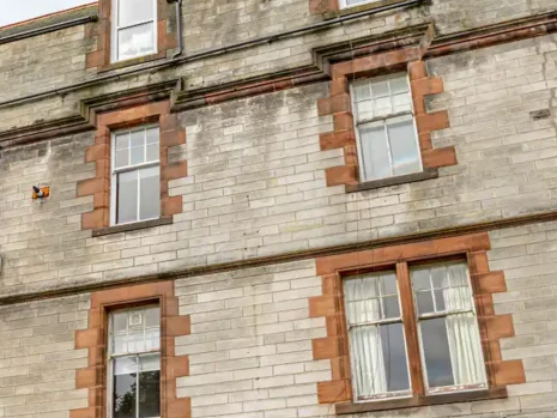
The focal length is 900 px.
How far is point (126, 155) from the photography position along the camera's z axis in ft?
51.6

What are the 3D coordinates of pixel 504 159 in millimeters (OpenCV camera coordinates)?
(3266, -718, 13497)

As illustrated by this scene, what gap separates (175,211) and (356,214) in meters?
3.00

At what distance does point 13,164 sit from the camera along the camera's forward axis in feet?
52.8

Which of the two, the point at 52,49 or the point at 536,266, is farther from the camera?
the point at 52,49

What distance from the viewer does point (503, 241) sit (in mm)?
13007

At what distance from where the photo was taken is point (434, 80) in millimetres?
14385

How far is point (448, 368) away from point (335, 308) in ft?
5.73

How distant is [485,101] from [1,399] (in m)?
8.90

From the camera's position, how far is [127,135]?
52.2ft

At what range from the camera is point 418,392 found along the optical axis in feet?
41.0

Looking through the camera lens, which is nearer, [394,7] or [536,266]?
[536,266]

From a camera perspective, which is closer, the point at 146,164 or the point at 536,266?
the point at 536,266

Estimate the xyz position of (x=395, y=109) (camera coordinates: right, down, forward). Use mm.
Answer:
(1852, -1591, 14620)

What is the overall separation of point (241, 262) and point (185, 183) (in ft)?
6.16

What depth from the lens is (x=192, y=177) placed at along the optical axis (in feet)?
48.8

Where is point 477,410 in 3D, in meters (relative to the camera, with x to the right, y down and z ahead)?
(2.59, 2.64, 12.18)

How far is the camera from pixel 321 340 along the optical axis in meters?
13.1

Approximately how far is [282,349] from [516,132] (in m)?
4.68

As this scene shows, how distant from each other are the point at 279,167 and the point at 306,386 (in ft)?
11.7

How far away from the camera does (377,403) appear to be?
1251 cm
